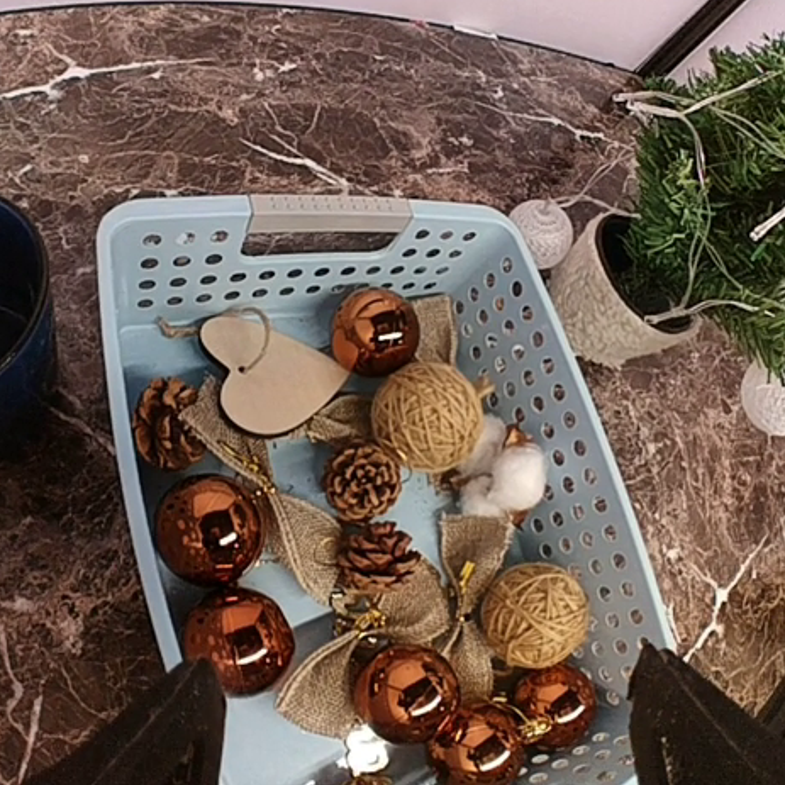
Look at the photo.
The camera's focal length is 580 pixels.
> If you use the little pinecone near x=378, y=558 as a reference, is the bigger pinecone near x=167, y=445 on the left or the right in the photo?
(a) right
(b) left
(b) left
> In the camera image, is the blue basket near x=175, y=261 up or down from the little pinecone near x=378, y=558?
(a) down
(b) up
(b) up
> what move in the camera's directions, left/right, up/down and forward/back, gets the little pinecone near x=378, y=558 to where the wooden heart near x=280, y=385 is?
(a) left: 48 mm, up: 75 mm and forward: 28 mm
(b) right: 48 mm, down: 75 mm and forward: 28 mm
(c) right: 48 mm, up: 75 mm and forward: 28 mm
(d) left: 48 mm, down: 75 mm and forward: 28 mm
(a) left: 48 mm, up: 75 mm and forward: 28 mm
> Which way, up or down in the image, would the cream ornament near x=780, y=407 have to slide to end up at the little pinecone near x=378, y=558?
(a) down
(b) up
(a) down
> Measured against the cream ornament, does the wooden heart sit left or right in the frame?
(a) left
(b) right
(a) left
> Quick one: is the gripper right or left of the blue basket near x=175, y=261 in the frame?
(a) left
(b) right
(b) right
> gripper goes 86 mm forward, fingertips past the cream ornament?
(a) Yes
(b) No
(b) No
